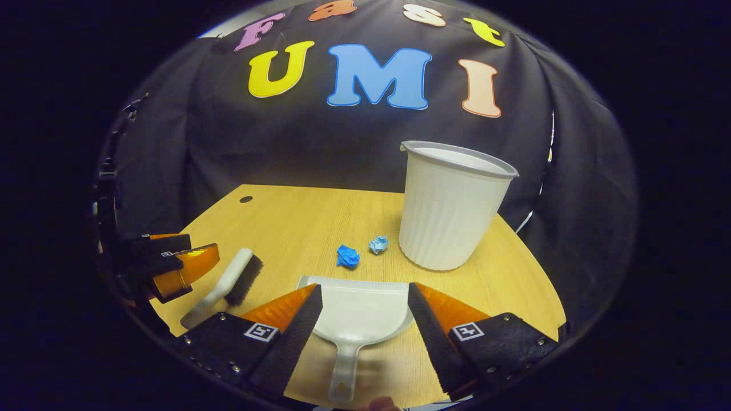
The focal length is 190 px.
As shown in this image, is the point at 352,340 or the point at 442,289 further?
the point at 442,289

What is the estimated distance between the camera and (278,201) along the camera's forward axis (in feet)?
1.933

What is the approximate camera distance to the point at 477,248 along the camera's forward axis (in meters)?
0.397

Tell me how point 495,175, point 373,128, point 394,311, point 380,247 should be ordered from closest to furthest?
point 495,175, point 394,311, point 380,247, point 373,128

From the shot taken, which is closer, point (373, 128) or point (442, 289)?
point (442, 289)

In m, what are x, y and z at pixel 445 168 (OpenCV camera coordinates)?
(0.107, -0.064, 0.226)

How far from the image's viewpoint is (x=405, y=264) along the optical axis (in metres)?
0.364

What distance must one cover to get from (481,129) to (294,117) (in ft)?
2.126

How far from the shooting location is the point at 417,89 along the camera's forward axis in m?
0.447

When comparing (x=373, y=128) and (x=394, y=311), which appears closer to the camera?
(x=394, y=311)

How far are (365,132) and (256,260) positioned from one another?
0.525 m

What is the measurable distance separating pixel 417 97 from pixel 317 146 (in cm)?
38.4

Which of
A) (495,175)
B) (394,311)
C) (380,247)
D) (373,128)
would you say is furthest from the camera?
(373,128)

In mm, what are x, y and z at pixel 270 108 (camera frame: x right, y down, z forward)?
(-344, -413, 499)

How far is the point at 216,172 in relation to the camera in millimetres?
654

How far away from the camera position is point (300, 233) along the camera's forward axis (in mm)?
445

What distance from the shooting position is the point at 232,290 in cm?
26.1

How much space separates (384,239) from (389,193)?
12.13 inches

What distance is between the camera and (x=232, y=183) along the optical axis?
687 millimetres

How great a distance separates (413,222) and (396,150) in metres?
0.358

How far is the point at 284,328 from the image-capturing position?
0.248 feet

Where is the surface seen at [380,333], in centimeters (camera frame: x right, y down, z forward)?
(2.2, 21.4, 22.2)

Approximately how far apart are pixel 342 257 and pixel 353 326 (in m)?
0.156
